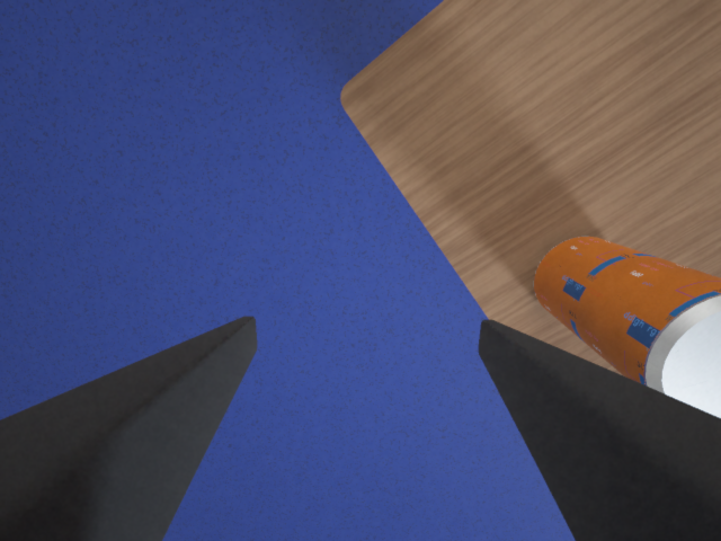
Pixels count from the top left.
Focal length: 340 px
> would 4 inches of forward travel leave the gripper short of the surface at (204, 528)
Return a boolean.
True
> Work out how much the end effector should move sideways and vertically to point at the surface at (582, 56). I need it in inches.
Right: 5.5 inches; up: 5.4 inches
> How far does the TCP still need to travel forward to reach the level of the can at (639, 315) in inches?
1.0 inches
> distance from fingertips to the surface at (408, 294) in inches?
5.5 inches
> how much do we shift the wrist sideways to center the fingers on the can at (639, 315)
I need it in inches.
Right: 5.1 inches
